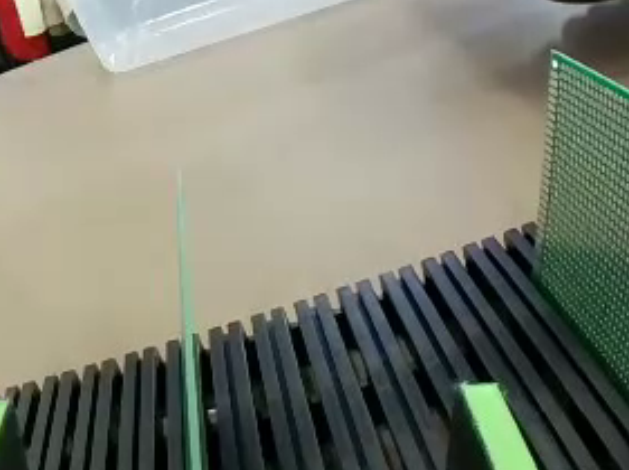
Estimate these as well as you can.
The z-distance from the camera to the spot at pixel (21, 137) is 65 cm.
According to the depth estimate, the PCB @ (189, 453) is 23 cm from the camera.
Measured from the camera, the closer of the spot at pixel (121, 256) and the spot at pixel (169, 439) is the spot at pixel (169, 439).
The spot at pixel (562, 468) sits 19 cm from the camera.
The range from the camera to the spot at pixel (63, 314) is 36 cm.
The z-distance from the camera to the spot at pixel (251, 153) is 47 cm.
